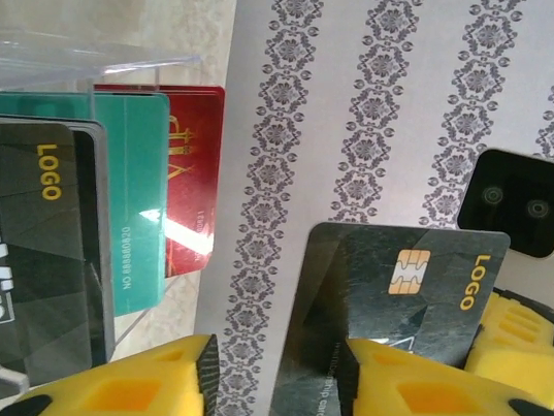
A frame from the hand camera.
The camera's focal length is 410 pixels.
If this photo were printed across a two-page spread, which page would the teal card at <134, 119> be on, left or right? Left
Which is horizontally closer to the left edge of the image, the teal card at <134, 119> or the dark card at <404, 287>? The teal card
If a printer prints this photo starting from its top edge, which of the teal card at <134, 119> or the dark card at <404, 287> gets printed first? The teal card
